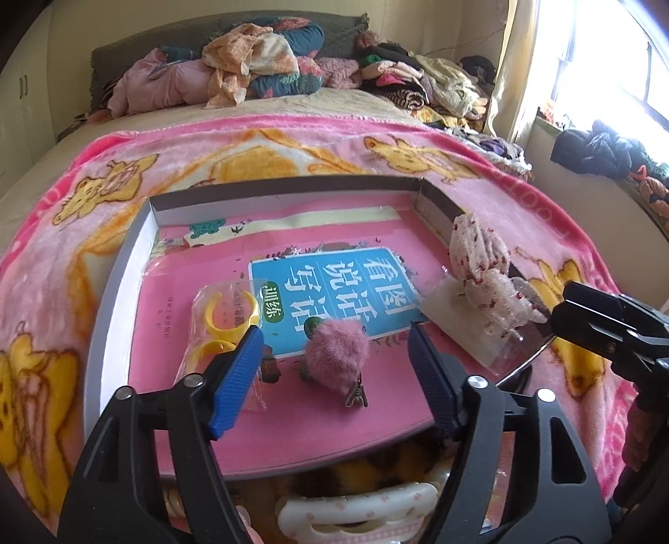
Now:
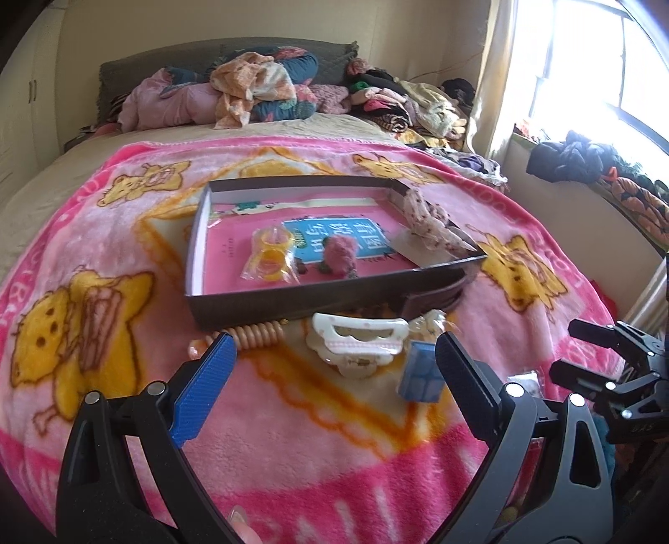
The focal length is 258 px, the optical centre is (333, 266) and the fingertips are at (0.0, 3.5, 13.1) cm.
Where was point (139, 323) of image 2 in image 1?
[67, 439]
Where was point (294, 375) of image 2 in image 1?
out of view
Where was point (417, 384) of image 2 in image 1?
out of view
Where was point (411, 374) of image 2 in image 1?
out of view
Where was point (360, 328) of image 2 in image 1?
[358, 521]
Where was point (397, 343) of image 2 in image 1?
[415, 523]
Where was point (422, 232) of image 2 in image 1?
[480, 304]
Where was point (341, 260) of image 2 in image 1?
[338, 378]
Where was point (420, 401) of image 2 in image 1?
out of view
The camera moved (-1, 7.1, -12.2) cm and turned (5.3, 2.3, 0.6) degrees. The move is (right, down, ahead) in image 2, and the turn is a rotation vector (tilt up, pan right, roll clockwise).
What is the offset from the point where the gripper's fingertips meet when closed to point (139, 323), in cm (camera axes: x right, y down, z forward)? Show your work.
Same point in image 1: (67, 439)
Lens distortion: too large to triangulate
Depth by eye: about 16.7 cm
Right of the camera: about -16.2 cm
Down from the camera: about 4.8 cm
Offset = (right, down, depth) - fingertips = (-16.2, 4.8, 16.7) - (0.0, 3.5, 13.1) = (-16.2, 1.3, 3.6) cm
Between the fingers? no
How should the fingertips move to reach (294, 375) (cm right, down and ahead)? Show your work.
Same point in image 1: out of view, so can't triangulate
Depth by eye: about 17.1 cm
Right of the camera: about -2.8 cm
Down from the camera: about 7.8 cm
Offset = (right, down, depth) - fingertips = (-2.8, 7.8, 17.1) - (0.0, 3.5, 13.1) = (-2.8, 4.3, 4.0) cm
Between the fingers? no
